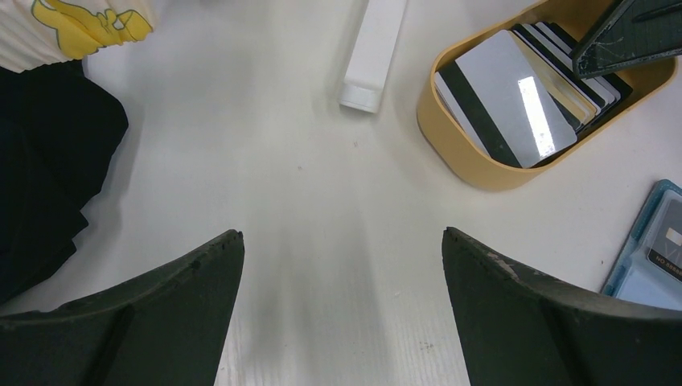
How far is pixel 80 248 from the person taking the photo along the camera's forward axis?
20.8 centimetres

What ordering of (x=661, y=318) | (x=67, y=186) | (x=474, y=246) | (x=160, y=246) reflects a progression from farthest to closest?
(x=160, y=246) → (x=67, y=186) → (x=474, y=246) → (x=661, y=318)

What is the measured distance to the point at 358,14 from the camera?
292 mm

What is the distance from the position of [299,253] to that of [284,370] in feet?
0.218

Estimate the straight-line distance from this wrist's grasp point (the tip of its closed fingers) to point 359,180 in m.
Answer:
0.094

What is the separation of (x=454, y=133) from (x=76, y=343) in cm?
20.5

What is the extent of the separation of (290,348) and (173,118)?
17.4cm

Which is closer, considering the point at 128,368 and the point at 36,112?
the point at 128,368

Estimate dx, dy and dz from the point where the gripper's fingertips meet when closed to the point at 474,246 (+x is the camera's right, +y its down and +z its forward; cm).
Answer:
(4.5, -0.1, -3.3)

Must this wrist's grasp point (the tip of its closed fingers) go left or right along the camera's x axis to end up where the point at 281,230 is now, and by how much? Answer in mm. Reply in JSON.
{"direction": "left", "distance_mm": 40}

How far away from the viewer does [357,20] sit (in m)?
0.290

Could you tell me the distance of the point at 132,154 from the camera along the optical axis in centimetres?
23.1

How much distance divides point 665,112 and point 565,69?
115mm

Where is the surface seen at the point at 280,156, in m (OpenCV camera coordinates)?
(-0.046, -0.026, 0.240)

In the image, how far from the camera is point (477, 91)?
231mm

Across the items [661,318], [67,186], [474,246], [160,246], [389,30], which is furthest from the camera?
[389,30]

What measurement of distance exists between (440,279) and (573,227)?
0.105 metres

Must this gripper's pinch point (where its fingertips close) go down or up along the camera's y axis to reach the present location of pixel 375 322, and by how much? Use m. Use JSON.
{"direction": "down", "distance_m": 0.058}

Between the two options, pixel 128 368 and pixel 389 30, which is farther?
pixel 389 30

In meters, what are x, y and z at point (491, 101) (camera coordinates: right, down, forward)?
(0.096, -0.061, 0.229)

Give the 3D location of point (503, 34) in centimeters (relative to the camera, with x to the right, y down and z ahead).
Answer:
(10.4, -10.6, 23.0)

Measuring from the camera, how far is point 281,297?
208mm

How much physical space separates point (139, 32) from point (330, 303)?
0.165 meters

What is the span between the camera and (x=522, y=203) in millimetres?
243

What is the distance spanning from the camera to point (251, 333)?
200 millimetres

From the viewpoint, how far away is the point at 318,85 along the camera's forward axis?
0.264m

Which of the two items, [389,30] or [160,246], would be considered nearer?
[160,246]
